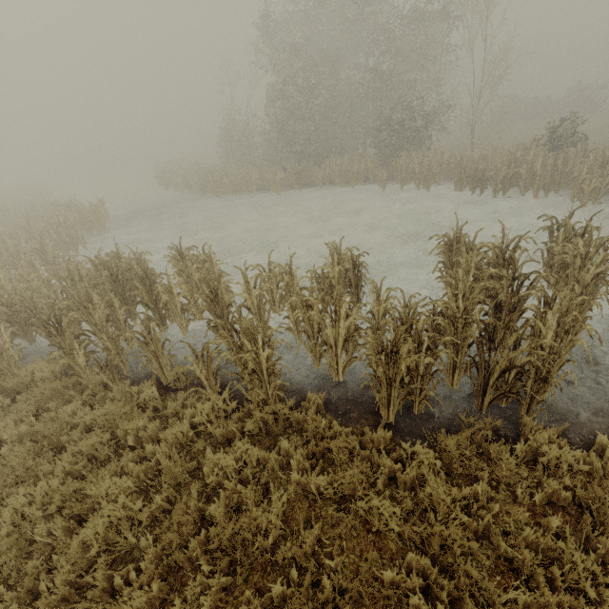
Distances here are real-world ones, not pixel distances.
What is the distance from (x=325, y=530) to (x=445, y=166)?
2005cm

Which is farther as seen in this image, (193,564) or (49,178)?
(49,178)

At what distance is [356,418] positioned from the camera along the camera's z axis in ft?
16.5

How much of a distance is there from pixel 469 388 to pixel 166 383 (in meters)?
5.83

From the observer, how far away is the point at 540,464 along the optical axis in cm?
367

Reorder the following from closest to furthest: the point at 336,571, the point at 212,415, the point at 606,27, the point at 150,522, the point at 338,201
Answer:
the point at 336,571
the point at 150,522
the point at 212,415
the point at 338,201
the point at 606,27

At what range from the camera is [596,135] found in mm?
24391

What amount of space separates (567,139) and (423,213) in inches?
348

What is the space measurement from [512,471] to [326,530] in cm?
253

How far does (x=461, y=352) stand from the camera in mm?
4914

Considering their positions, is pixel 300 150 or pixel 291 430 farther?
pixel 300 150

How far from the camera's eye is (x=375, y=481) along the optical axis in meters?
4.12

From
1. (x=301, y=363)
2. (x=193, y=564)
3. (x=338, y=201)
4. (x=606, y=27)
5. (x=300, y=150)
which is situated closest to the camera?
(x=193, y=564)

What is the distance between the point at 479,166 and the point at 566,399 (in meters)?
13.7

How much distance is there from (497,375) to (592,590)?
230cm

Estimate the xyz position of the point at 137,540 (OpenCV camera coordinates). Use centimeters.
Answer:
(-214, 301, 389)

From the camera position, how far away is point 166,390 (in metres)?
6.16

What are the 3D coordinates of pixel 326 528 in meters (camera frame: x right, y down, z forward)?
(0.27, 2.74, 3.72)

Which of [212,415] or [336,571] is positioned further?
[212,415]

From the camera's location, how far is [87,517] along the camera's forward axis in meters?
4.04

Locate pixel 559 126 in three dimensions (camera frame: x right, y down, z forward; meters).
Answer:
(12.90, -9.01, 15.38)

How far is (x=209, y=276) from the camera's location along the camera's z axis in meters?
8.09
